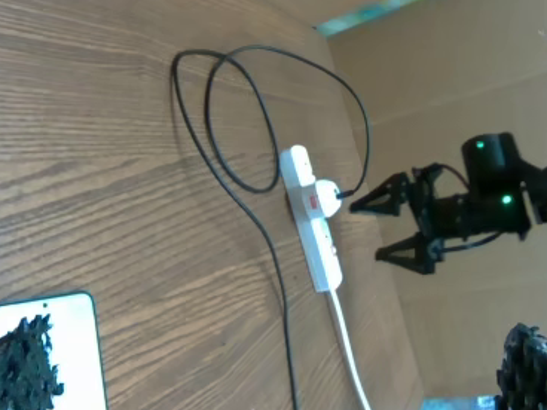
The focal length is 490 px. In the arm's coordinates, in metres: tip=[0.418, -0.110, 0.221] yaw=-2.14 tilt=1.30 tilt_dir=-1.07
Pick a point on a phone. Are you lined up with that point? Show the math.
Phone: at (75, 333)
Where the gripper would land if lowered straight down: left of the image
Gap right in the image ≈ 0.122 m
Gap up in the image ≈ 0.059 m
Image right, in the arm's axes = (cos(yaw), sin(yaw)) = (cos(-2.14), sin(-2.14)) = (-0.539, -0.842)
Image up, in the arm's axes = (-sin(yaw), cos(yaw)) = (0.842, -0.539)
Move = gap right × image right + gap up × image up = 0.122 × (-0.539, -0.842) + 0.059 × (0.842, -0.539) = (-0.016, -0.135) m
Target = tip + move = (0.418, -0.110) + (-0.016, -0.135) = (0.402, -0.245) m
Distance to move = √((-0.016)² + (-0.135)²) = 0.136 m
Lined up (within 0.02 m)? 0.136 ≥ 0.02, so no
